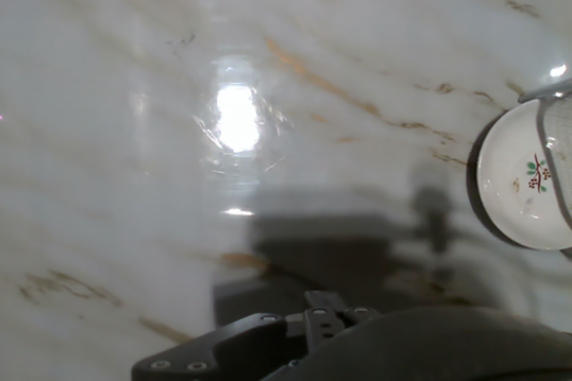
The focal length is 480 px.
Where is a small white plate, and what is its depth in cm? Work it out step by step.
Position in the image: (518, 198)
Endpoints: (501, 118), (536, 248)
Span in pixels = √((536 - 501)² + (248 - 118)²) = 135 px
Actual span ≈ 9.2 cm
Distance = focal length × actual span / span in pixels = 480 × 9.2 / 135 = 32.7 cm
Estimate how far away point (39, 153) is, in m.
0.34
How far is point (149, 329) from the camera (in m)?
0.35
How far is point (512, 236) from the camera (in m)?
0.33
